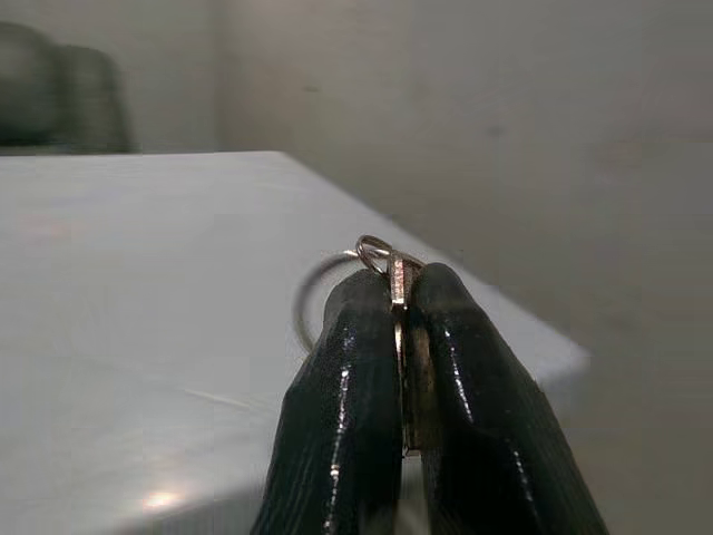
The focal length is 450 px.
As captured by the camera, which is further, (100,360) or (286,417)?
(100,360)

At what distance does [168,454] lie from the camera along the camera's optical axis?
0.795ft

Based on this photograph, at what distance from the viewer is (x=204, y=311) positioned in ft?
1.21

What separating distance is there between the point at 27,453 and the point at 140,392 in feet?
0.20

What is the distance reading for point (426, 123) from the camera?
801mm

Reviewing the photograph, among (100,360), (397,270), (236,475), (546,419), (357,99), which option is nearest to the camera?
(546,419)

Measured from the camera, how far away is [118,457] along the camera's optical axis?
0.782ft

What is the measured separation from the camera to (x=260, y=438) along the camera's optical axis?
10.00 inches

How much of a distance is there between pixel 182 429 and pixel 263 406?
4.7 cm

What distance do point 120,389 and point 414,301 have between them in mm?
265

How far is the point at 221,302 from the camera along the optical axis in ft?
1.25

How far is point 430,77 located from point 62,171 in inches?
27.57

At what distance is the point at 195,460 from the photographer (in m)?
0.24

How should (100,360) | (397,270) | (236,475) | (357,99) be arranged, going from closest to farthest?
(397,270) < (236,475) < (100,360) < (357,99)

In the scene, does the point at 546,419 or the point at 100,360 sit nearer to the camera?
the point at 546,419

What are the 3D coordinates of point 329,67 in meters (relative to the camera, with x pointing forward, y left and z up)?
(0.938, 0.050, 0.406)

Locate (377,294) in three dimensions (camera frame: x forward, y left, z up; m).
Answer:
(0.081, -0.004, -0.006)

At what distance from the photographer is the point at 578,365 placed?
1.092 ft

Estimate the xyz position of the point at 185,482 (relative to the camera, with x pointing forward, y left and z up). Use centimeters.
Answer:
(22.7, 8.5, -11.1)

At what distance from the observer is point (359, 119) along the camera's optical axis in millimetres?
885

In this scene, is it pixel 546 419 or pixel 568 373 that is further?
pixel 568 373

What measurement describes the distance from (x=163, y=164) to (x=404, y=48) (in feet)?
1.64

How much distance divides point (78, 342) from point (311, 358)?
0.32 m
